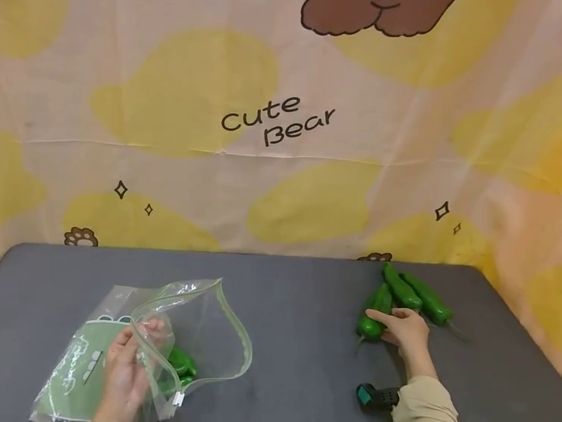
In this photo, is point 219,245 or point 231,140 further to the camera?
point 219,245

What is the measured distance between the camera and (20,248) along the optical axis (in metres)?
0.68

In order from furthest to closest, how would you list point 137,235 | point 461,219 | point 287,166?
point 461,219 → point 137,235 → point 287,166

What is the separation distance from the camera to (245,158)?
628 mm

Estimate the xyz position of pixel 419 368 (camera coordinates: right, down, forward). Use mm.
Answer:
(183, 236, 525)

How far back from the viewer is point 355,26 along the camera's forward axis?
0.53m

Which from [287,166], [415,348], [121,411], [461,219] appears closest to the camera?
[121,411]

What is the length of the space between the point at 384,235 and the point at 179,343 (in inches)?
18.36

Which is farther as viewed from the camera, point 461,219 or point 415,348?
point 461,219

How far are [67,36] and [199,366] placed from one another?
22.94 inches

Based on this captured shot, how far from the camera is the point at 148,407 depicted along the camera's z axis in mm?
419

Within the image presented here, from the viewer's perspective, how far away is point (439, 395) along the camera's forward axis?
1.586ft

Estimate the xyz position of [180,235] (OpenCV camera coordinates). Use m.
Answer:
(-0.212, 0.058, 0.731)

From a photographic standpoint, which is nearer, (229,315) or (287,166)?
(229,315)

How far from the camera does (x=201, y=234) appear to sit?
28.77 inches

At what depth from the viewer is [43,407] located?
0.45 m

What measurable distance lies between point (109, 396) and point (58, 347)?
0.21 m

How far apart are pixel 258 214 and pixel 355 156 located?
8.43 inches

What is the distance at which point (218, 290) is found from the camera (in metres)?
0.47

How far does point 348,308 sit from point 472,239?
32.6cm

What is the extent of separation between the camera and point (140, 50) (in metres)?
0.51

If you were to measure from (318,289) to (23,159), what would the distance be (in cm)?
62.6

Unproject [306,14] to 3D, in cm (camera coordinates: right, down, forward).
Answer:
(3.2, -29.7, 50.2)
